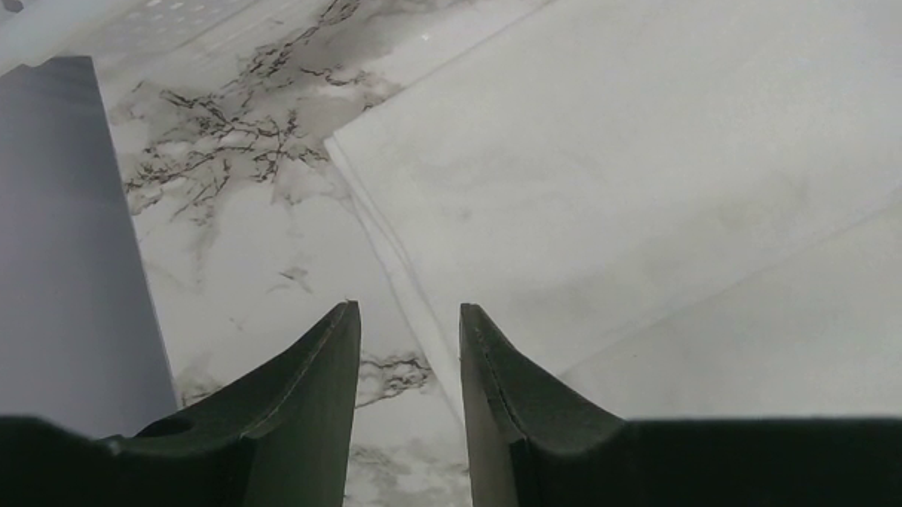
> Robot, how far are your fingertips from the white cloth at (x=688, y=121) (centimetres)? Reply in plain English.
The distance from the fingertips to the white cloth is 13.7 centimetres.
